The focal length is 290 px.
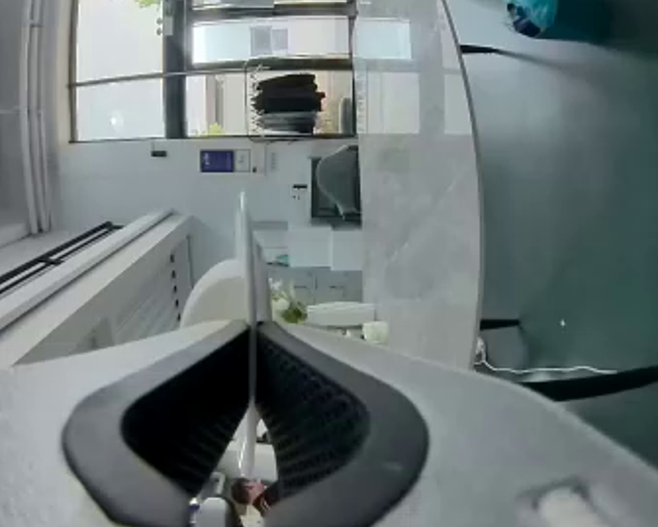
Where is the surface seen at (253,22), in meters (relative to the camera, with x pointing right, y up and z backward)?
(-0.844, 3.027, -2.856)

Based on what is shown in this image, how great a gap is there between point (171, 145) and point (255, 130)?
1.132 meters

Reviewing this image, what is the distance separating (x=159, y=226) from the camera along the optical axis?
3.093 meters

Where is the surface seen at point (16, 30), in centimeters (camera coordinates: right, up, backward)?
(-428.4, 300.7, -178.1)

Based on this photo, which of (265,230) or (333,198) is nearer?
(333,198)

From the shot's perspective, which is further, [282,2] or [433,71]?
[282,2]

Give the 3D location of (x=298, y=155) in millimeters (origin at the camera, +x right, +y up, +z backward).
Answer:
(-343, 1296, -3429)

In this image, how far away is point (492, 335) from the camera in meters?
1.279

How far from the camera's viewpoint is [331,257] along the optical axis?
138.77 inches

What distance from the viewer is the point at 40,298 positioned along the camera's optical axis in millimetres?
1435

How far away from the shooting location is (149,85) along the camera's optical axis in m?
2.974

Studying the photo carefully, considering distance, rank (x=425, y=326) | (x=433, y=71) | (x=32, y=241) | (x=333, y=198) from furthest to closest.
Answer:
(x=32, y=241)
(x=333, y=198)
(x=425, y=326)
(x=433, y=71)

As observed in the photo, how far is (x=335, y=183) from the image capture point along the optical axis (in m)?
2.078

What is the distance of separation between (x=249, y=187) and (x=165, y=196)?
1169mm

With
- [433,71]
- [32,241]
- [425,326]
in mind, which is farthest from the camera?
[32,241]

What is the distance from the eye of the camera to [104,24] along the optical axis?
246.2cm

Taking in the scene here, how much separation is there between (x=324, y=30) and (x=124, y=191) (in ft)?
11.493

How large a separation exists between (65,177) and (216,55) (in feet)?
9.514

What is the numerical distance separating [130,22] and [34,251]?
11.208 ft

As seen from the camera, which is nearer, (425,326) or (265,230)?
(425,326)

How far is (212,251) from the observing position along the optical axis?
3.831 meters

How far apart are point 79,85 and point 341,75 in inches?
152.32

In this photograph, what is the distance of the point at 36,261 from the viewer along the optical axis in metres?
2.198
